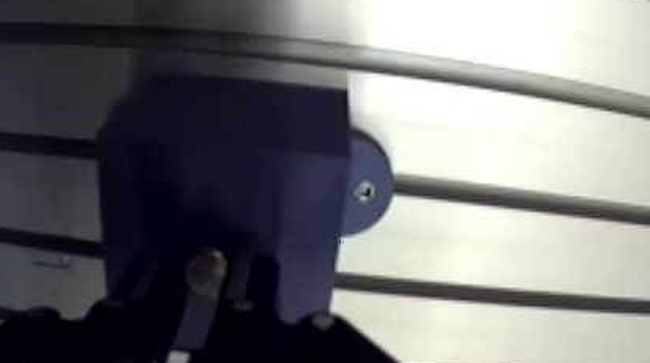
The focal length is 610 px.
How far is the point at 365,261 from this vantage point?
26.2cm

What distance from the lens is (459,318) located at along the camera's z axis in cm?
27.5

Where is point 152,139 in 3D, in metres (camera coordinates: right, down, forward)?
(-0.049, -0.012, 0.168)

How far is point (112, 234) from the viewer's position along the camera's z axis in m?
0.179

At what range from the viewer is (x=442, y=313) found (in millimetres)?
274

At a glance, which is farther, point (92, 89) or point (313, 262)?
point (92, 89)

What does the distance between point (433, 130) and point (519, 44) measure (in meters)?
0.048

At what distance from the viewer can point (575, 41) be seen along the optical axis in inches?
8.64

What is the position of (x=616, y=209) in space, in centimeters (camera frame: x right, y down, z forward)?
(13.4, 1.2, 25.6)

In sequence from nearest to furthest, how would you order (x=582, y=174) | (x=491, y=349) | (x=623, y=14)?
(x=623, y=14), (x=582, y=174), (x=491, y=349)

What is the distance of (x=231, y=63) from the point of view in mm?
228

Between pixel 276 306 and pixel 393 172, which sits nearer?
pixel 276 306

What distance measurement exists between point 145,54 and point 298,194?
3.85 inches

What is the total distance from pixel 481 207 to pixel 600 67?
7.8 centimetres

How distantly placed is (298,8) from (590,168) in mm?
138

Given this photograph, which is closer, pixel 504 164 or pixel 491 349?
pixel 504 164

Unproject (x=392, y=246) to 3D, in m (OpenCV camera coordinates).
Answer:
(0.029, 0.028, 0.259)

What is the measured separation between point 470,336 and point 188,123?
0.175 meters

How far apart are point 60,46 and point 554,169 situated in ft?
0.689

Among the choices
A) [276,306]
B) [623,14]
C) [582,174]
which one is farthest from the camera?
[582,174]

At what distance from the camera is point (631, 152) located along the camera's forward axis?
0.780 feet

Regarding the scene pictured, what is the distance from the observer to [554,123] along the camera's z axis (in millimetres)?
234

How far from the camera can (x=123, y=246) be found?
18.0 cm
